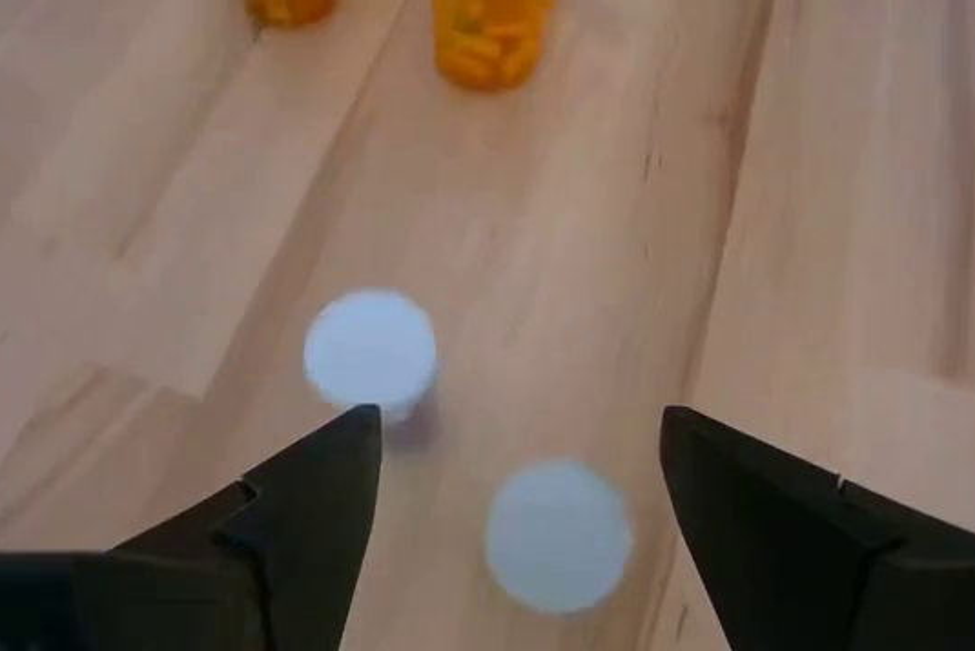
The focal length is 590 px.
camera range to the round white cap at (x=560, y=538): 10.7 centimetres
Euclidean distance the small orange medicine bottle at (x=487, y=24) to the round white cap at (x=560, y=538): 17.1 centimetres
gripper opening for the round white cap at (x=560, y=538): 2.6 centimetres
